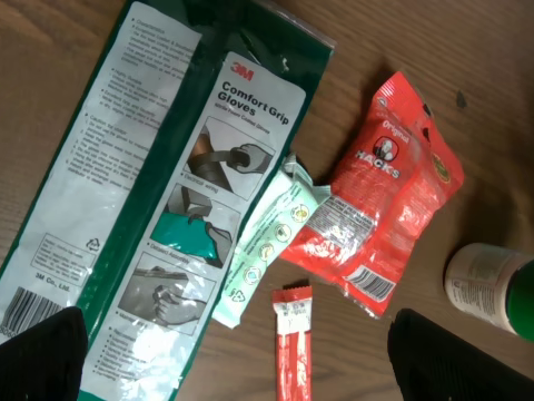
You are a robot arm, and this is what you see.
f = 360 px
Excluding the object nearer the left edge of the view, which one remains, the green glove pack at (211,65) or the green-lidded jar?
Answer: the green-lidded jar
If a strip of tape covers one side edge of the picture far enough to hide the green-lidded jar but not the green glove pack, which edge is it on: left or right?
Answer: right
